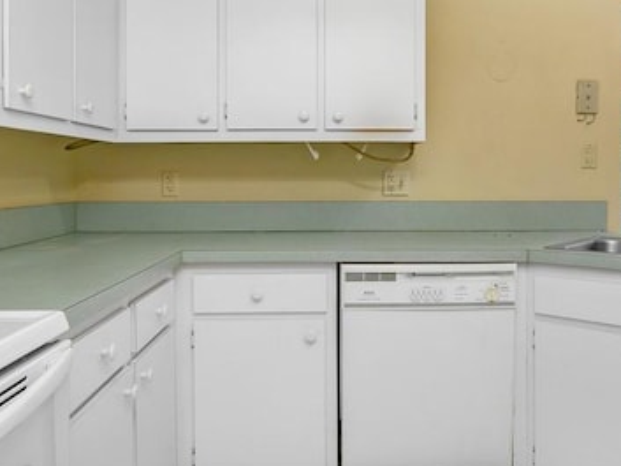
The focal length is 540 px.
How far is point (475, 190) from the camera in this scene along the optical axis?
237 cm

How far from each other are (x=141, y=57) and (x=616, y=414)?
212 cm

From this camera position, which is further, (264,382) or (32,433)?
(264,382)

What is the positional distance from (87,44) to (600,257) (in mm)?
1853

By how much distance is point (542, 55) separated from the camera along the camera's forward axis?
2.30 meters

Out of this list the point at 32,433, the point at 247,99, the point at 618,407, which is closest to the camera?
the point at 32,433

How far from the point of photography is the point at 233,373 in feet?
6.33

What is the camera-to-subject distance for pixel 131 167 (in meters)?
2.44

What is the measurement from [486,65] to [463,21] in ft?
0.74

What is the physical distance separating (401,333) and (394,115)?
0.83 m

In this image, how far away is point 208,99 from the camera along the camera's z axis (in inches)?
82.9

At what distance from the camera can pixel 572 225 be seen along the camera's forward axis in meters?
2.34

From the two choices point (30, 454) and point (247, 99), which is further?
point (247, 99)

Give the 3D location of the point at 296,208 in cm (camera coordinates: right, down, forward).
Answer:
(-6, -12, 239)

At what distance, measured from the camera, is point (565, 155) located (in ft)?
7.67

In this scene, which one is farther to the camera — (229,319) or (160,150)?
(160,150)

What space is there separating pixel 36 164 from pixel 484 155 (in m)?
1.86

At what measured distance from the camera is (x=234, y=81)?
2091mm

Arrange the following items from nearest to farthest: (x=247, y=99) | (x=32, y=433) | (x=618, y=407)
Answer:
(x=32, y=433)
(x=618, y=407)
(x=247, y=99)

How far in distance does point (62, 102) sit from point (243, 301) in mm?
862

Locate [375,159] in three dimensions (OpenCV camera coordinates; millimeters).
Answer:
(297, -336, 2366)

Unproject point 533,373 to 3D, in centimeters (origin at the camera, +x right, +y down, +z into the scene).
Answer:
(79, 49, 190)

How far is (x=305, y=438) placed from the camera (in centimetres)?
196
